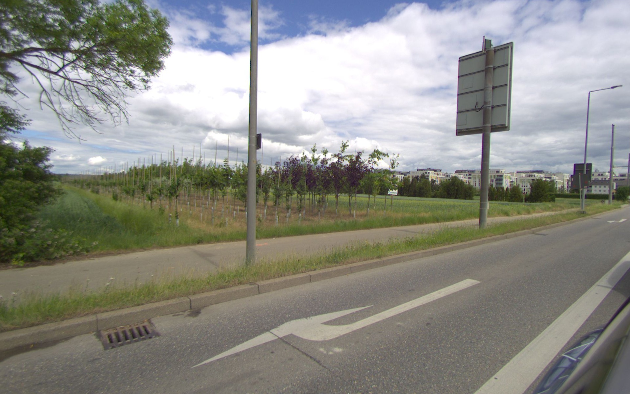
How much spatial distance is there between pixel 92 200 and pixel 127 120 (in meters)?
22.0

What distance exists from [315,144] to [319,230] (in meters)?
17.5

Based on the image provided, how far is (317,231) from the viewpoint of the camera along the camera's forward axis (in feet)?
51.1

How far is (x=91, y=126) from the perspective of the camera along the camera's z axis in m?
10.7

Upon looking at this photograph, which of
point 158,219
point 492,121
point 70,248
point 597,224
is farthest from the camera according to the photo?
point 597,224

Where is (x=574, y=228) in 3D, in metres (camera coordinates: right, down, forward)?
(11.68, 1.51, 14.45)

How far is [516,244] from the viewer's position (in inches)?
386

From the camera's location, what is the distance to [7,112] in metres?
9.28

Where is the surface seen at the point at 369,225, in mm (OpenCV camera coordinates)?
(3318, 1751, 18290)

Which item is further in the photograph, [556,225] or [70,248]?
[556,225]

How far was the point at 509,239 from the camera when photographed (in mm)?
10724

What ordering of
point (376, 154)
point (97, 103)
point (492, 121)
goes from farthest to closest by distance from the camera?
point (376, 154) > point (492, 121) > point (97, 103)

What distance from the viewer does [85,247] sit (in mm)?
9277

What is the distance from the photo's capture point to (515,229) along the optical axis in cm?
1223

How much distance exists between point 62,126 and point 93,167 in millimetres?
39562

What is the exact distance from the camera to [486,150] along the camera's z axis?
1362 cm

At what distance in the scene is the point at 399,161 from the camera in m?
25.3

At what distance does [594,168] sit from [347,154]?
2071cm

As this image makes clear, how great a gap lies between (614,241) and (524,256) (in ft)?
17.0

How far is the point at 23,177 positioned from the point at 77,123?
1942mm

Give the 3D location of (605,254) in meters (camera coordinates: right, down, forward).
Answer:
(7.52, 1.51, 8.33)

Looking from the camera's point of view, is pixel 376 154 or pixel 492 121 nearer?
pixel 492 121

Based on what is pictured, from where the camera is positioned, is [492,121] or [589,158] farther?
[589,158]
